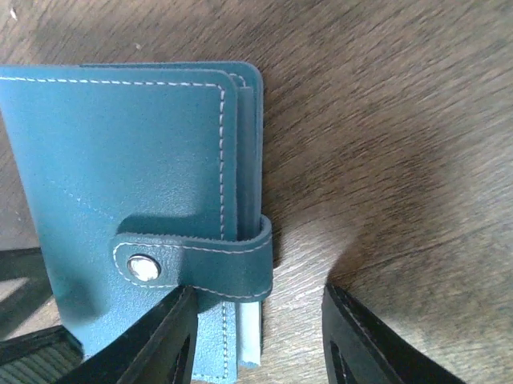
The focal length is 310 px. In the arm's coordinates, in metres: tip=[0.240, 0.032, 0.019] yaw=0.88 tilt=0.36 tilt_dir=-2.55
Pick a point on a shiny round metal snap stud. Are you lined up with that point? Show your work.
Shiny round metal snap stud: pixel (143, 267)
Spot straight below the gripper: (261, 301)
Offset right in the picture ≈ -0.030 m
Offset up in the picture ≈ 0.016 m
Picture right, in the arm's axes = (cos(yaw), sin(yaw)) = (cos(0.88), sin(0.88)) = (0.637, 0.771)
Picture up, in the arm's axes = (-sin(yaw), cos(yaw)) = (-0.771, 0.637)
Move = offset right * picture right + offset up * picture up = -0.030 * (0.637, 0.771) + 0.016 * (-0.771, 0.637) = (-0.031, -0.013) m
Target = tip + move = (0.240, 0.032) + (-0.031, -0.013) = (0.209, 0.019) m
Length of the move = sqrt((-0.031)^2 + (-0.013)^2) = 0.034 m
Lined up (within 0.02 m)? 0.034 >= 0.02, so no
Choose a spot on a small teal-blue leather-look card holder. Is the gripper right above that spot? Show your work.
Small teal-blue leather-look card holder: pixel (138, 156)
Spot straight below the gripper: (261, 301)
Offset right in the picture ≈ -0.029 m
Offset up in the picture ≈ 0.046 m
Picture right, in the arm's axes = (cos(yaw), sin(yaw)) = (cos(0.88), sin(0.88)) = (0.637, 0.771)
Picture up, in the arm's axes = (-sin(yaw), cos(yaw)) = (-0.771, 0.637)
Move = offset right * picture right + offset up * picture up = -0.029 * (0.637, 0.771) + 0.046 * (-0.771, 0.637) = (-0.054, 0.007) m
Target = tip + move = (0.240, 0.032) + (-0.054, 0.007) = (0.186, 0.039) m
Length of the move = sqrt((-0.054)^2 + 0.007^2) = 0.054 m
Lined up (within 0.02 m)? 0.054 >= 0.02, so no
